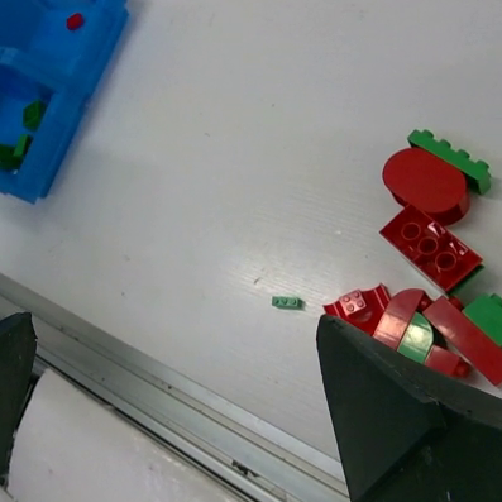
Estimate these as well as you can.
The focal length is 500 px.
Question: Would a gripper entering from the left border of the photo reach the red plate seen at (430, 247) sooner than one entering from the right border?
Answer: no

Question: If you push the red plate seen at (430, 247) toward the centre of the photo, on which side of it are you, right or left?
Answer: right

